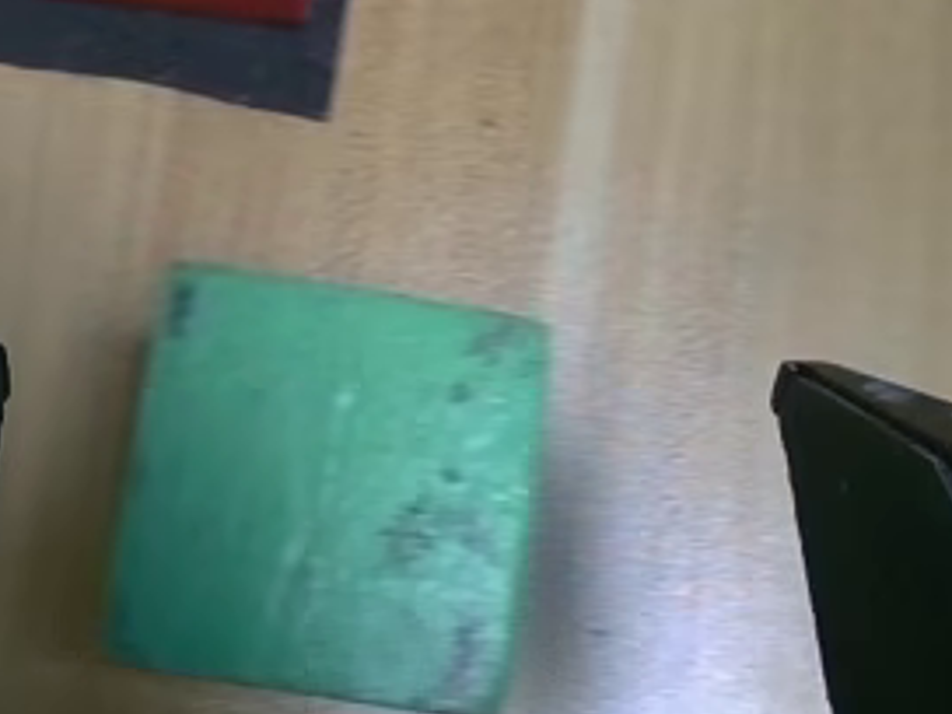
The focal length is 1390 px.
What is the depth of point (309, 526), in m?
0.136
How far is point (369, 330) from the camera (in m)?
0.141
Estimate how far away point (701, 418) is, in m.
0.177
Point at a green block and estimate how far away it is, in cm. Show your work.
Pixel: (330, 481)
Opposite edges: (130, 460), (531, 522)
Size in pixels = sqrt((531 - 130)^2 + (522 - 460)^2) = 406 px
Real size ≈ 4.0 cm
Distance from the camera = focal length * real size / size in pixels = 1390 * 4.0 / 406 = 13.7 cm
